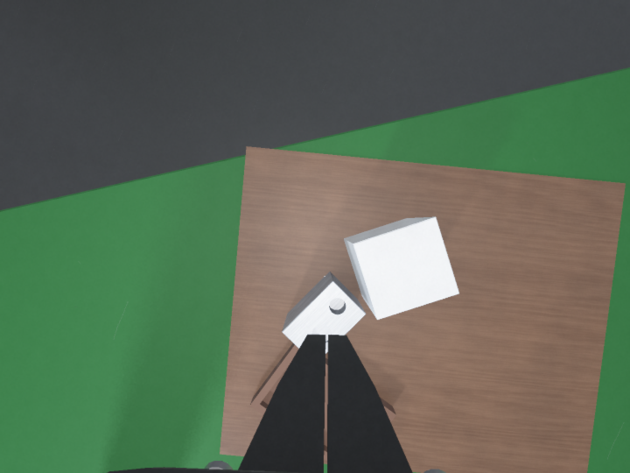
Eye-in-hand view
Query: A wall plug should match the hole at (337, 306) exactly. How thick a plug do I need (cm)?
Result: ~1.4cm
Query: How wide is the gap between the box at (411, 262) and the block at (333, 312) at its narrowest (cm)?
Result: ~0.5cm
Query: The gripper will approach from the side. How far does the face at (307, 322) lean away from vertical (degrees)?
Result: ~90 deg
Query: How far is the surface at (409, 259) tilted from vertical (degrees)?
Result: ~90 deg
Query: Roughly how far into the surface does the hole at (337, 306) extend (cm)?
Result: ~1.6cm
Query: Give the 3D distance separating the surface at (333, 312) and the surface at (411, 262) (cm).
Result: ~8.2cm
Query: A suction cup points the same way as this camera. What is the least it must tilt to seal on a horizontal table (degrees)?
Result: ~2 deg
